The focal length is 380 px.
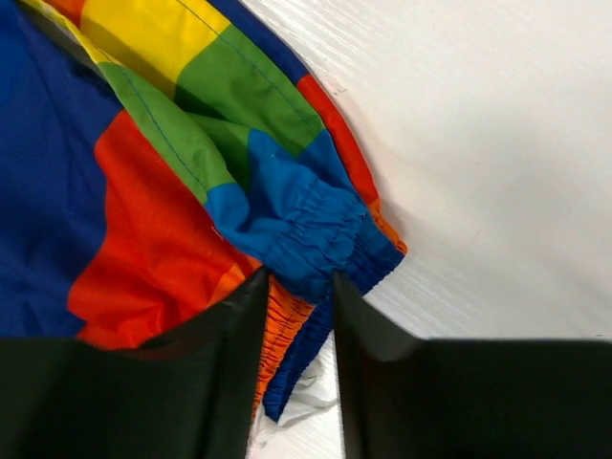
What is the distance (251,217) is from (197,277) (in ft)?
0.169

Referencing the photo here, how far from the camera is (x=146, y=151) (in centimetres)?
19.0

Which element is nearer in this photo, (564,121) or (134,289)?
(564,121)

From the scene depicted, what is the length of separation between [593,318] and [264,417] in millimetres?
202

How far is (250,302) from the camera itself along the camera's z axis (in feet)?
0.364

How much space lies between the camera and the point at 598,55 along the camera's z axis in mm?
172

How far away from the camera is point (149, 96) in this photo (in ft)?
0.538

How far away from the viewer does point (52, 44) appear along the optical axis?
186 millimetres

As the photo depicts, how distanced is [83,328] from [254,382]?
162mm

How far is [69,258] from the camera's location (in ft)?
0.710

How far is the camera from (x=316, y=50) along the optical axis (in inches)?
7.39

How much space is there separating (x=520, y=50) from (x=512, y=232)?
0.293 ft

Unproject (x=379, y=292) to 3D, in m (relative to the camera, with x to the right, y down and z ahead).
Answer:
(0.037, 0.037, 0.213)

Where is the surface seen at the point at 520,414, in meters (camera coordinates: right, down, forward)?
(0.017, 0.015, 0.030)

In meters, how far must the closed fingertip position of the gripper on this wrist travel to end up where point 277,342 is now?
0.037

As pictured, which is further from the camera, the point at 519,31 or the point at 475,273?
the point at 475,273

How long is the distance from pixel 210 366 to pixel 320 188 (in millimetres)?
105

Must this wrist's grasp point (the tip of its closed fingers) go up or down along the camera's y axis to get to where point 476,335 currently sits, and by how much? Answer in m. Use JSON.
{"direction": "down", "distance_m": 0.042}

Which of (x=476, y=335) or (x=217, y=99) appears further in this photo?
(x=476, y=335)

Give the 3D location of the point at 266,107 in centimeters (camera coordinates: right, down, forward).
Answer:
(-2.3, -5.8, 18.1)

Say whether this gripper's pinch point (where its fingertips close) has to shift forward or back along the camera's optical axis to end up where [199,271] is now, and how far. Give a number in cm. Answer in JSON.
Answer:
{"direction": "forward", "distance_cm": 4.3}

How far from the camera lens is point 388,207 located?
0.660ft

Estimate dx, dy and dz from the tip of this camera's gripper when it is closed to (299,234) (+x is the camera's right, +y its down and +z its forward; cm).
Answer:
(0.0, -1.6, 1.2)

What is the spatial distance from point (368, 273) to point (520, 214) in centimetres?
8.7

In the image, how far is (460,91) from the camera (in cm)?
18.3
